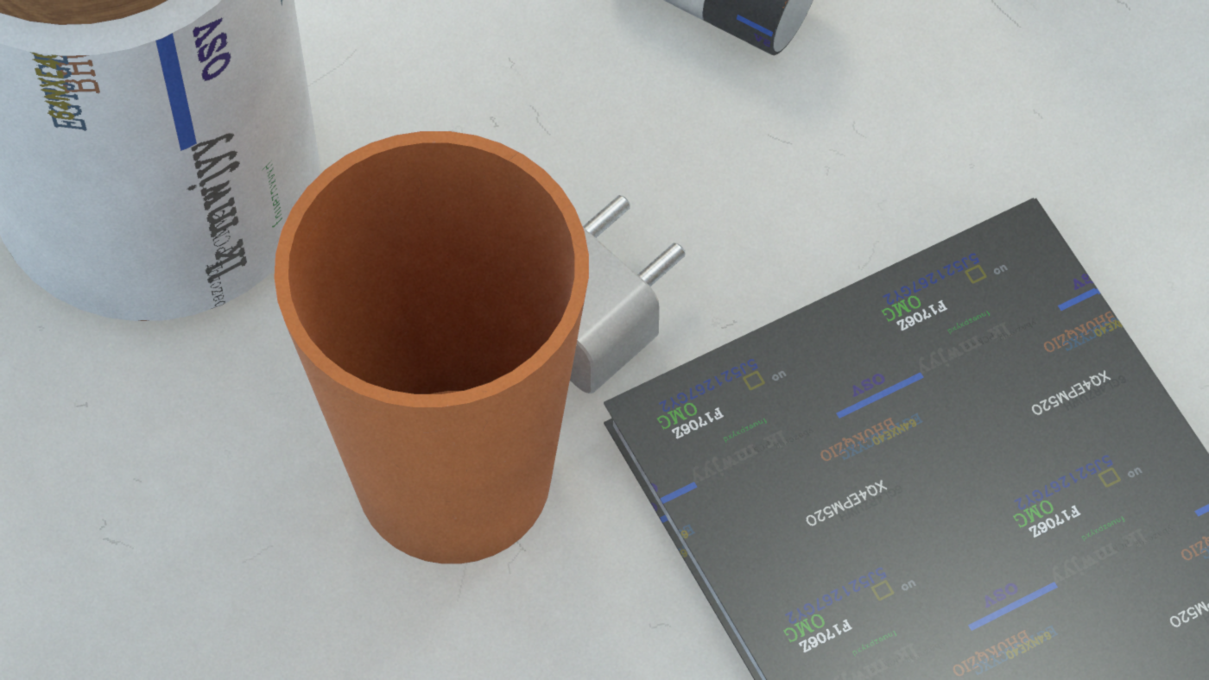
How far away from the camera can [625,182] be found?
2.815 ft

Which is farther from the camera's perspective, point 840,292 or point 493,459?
point 840,292

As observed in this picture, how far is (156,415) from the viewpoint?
82.9 centimetres

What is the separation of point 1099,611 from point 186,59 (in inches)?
9.66

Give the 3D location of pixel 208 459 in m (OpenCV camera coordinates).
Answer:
(-0.096, 0.029, 0.823)

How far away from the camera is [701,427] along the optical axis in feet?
2.668

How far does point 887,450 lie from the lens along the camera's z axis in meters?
0.810

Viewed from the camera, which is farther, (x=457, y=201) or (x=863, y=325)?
(x=863, y=325)

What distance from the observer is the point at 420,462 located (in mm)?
744

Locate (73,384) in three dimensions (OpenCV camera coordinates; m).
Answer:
(-0.130, 0.011, 0.833)

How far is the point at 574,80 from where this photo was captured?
2.860 ft

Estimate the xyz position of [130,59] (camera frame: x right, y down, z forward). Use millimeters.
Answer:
(-101, -60, 729)

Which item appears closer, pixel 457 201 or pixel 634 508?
pixel 457 201

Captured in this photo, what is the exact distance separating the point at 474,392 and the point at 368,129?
0.551ft

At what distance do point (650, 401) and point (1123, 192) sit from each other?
13.6 cm

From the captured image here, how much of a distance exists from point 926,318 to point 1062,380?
0.036m

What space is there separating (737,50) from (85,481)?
0.656 ft

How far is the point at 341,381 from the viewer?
715 mm

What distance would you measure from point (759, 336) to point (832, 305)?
0.065ft

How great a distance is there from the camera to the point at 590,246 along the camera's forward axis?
0.821 meters

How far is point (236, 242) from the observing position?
81.5 cm
